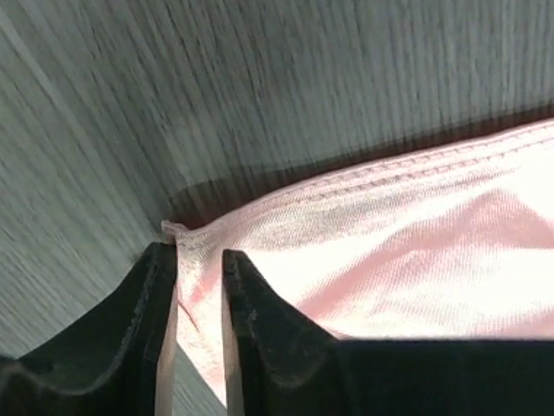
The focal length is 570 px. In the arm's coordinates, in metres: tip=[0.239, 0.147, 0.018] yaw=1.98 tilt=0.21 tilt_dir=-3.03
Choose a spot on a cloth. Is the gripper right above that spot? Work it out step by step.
Cloth: at (531, 232)
Spot straight below the gripper: (195, 242)
Gap right in the picture ≈ 0.095 m
Gap up in the picture ≈ -0.002 m
Picture right, in the arm's axes = (cos(yaw), sin(yaw)) = (cos(1.98), sin(1.98)) = (-0.398, 0.917)
Picture up, in the arm's axes = (-sin(yaw), cos(yaw)) = (-0.917, -0.398)
Move = gap right × picture right + gap up × picture up = 0.095 × (-0.398, 0.917) + (-0.002) × (-0.917, -0.398) = (-0.036, 0.088) m
New position = tip + move = (0.239, 0.147) + (-0.036, 0.088) = (0.203, 0.235) m
Length of the move = √((-0.036)² + 0.088²) = 0.095 m
Lined up (within 0.02 m)? 0.095 ≥ 0.02, so no
